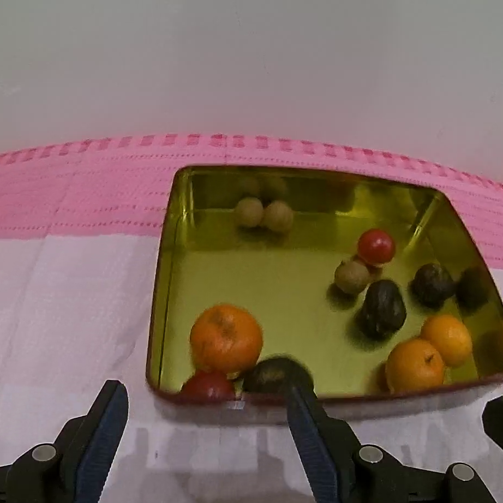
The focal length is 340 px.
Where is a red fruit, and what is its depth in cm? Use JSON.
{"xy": [208, 384], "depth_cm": 17.2}
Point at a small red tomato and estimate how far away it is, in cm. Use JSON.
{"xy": [375, 244], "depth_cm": 22.9}
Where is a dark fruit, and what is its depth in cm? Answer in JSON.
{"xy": [432, 286], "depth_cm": 21.5}
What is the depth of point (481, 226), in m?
0.276
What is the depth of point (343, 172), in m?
0.240
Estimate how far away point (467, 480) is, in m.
0.055
